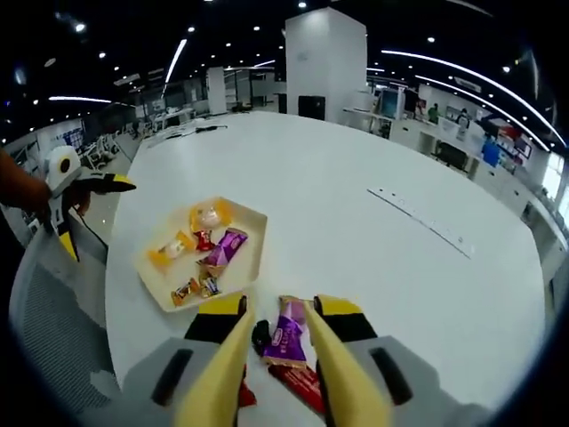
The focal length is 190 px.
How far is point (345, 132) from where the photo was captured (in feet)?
2.935

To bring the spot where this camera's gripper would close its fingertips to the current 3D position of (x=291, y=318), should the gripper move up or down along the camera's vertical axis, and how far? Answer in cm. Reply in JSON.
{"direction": "down", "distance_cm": 5.2}

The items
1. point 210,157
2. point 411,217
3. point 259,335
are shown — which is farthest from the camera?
point 210,157

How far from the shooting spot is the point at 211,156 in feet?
2.045

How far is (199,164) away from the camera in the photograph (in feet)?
1.853

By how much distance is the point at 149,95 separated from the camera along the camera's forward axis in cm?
392.9

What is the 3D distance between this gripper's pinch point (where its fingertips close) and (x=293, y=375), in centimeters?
9.7

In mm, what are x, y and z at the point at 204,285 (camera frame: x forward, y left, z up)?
(211, 97, -88)

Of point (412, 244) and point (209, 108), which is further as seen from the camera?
point (209, 108)

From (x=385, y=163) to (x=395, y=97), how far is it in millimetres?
1872

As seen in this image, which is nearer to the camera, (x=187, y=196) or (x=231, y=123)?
(x=187, y=196)

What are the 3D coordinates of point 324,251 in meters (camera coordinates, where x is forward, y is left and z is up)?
(0.272, -0.063, -0.054)

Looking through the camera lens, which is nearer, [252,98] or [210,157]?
[210,157]

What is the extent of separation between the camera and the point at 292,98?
286.9 cm

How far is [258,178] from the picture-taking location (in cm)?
46.3

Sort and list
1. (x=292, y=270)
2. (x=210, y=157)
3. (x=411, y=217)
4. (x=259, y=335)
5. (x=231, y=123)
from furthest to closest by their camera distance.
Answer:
1. (x=231, y=123)
2. (x=210, y=157)
3. (x=411, y=217)
4. (x=292, y=270)
5. (x=259, y=335)

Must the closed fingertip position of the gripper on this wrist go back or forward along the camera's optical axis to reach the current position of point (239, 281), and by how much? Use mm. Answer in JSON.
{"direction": "forward", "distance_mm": 98}

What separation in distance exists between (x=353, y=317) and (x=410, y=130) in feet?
7.668

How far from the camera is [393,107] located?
167.9 centimetres

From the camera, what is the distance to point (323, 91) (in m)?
2.359

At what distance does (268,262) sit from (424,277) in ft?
0.798

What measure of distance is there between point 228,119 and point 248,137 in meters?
0.731

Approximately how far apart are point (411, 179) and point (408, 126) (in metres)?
1.803

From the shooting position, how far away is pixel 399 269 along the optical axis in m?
0.234

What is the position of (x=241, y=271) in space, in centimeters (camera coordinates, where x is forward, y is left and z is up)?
(23.9, 5.4, -7.5)

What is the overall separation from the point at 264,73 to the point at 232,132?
604.1 cm

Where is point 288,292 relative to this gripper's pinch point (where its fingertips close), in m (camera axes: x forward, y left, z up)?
(0.093, 0.003, -0.040)
